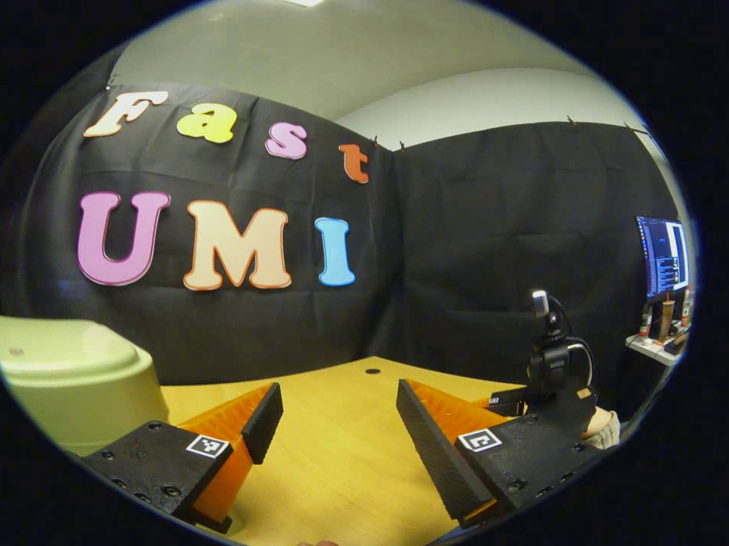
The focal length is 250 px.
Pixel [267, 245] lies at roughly 69.1 cm from the camera.
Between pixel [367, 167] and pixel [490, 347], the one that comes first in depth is pixel [490, 347].
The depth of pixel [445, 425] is 8.5 cm.
